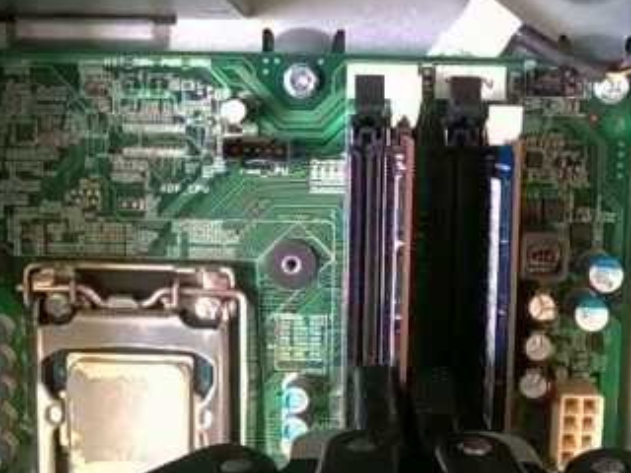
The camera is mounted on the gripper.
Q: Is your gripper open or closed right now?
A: My gripper is slightly open, with a narrow gap between its fingers.
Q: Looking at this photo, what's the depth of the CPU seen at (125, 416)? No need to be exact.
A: 0.19m
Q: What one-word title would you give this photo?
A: Motherboard
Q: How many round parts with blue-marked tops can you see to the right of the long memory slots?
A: There are two round parts with blue-marked tops there.
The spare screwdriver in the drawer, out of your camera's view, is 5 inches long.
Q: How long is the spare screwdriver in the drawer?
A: 5 inches
